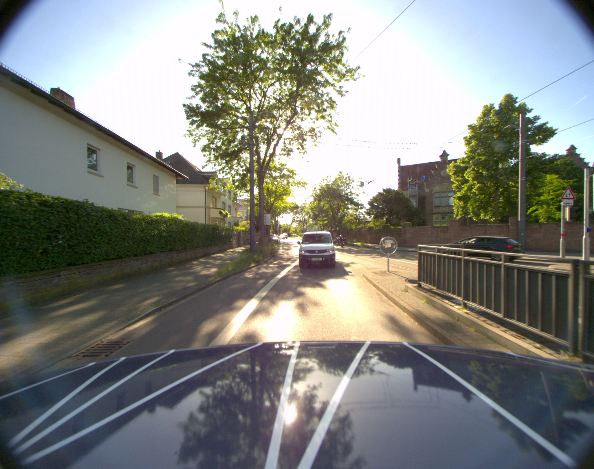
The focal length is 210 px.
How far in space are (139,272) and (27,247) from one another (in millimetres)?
3537

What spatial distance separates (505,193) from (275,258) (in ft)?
87.5

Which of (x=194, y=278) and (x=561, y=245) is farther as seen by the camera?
(x=561, y=245)

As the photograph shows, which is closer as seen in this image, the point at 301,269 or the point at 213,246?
the point at 301,269

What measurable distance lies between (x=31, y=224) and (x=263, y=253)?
9529mm

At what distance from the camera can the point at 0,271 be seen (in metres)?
3.73

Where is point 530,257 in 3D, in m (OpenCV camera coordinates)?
(11.93, 1.07, 10.71)

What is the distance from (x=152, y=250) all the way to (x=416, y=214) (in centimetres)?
3542

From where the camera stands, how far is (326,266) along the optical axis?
1105cm

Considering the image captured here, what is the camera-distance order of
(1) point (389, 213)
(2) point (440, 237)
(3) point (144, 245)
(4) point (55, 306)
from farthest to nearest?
(1) point (389, 213)
(2) point (440, 237)
(3) point (144, 245)
(4) point (55, 306)

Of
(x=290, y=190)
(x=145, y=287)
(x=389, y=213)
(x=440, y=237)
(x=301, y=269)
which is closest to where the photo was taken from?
(x=145, y=287)

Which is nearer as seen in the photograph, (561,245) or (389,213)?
(561,245)

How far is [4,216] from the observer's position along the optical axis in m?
3.74

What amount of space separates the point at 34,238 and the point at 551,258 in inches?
875

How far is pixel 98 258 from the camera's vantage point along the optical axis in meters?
5.73

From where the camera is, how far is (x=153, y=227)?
810cm

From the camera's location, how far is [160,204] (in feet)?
55.9

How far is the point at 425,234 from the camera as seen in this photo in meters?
21.5

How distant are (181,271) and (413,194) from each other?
45.4 metres

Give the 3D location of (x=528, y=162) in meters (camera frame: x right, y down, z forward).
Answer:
(21.11, -6.82, 19.15)

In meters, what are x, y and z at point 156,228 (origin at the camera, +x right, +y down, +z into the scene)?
(-5.59, -0.33, 8.21)

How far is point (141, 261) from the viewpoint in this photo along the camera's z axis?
24.5ft

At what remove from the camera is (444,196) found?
134ft
